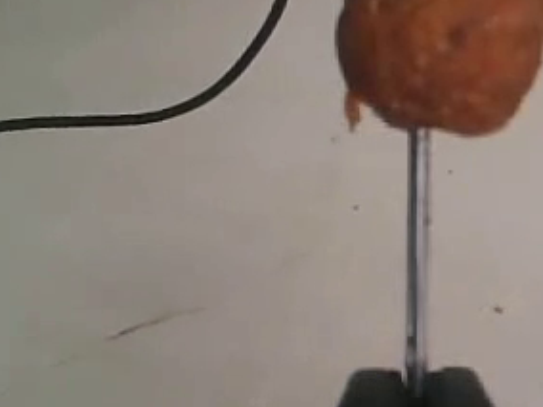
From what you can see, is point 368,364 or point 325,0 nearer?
point 368,364

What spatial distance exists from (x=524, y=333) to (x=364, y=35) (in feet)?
0.914

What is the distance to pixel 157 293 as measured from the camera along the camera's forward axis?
520 millimetres

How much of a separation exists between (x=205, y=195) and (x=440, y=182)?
0.158 m

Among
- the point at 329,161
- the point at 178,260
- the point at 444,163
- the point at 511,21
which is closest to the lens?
the point at 511,21

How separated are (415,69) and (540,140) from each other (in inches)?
12.06

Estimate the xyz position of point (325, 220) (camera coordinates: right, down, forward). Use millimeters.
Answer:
(26, 8, 454)

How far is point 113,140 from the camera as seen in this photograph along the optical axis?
2.018ft

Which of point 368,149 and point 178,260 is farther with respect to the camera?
point 178,260

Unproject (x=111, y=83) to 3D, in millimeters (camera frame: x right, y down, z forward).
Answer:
(-105, -80, 647)

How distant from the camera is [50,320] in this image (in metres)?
0.579

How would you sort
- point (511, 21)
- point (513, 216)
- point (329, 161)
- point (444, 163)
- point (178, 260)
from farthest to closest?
point (178, 260) → point (329, 161) → point (444, 163) → point (513, 216) → point (511, 21)

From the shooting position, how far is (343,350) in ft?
1.354

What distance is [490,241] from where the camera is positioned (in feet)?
1.250

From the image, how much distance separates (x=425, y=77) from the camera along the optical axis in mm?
94

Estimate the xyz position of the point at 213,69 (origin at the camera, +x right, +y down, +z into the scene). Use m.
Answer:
(-0.035, -0.081, 0.575)

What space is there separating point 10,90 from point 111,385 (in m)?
0.313

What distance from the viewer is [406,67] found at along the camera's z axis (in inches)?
3.71

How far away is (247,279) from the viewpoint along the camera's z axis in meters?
0.475

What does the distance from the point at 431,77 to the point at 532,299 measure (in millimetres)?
280

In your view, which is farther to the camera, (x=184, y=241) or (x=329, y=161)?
(x=184, y=241)

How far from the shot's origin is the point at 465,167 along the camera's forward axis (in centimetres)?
40.6

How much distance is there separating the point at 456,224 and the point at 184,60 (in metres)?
0.262
